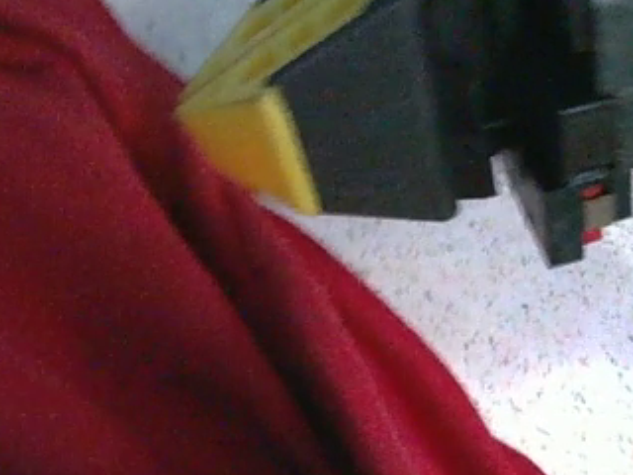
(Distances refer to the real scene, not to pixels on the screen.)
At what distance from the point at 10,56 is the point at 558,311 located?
22.0cm

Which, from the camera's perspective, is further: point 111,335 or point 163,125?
point 163,125

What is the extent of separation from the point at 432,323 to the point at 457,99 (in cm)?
12.9

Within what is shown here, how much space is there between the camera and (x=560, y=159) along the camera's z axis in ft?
0.506

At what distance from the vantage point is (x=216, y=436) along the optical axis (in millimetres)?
199

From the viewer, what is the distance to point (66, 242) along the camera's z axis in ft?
0.675

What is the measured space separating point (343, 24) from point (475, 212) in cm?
17.0

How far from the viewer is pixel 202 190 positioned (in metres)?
0.232

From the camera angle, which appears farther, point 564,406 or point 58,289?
point 564,406

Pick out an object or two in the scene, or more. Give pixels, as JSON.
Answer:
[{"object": "cloth", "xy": [404, 454]}]

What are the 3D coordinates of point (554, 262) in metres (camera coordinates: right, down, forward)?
(0.056, 0.006, 0.174)

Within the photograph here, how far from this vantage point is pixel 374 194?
0.608 ft

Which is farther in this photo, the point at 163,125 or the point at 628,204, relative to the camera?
the point at 163,125

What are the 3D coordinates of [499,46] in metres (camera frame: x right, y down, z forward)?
(0.040, -0.041, 0.166)

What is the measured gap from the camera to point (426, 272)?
0.297 m

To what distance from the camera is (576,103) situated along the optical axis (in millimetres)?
148

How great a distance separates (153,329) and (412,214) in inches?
2.85

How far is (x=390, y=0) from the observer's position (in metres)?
0.159
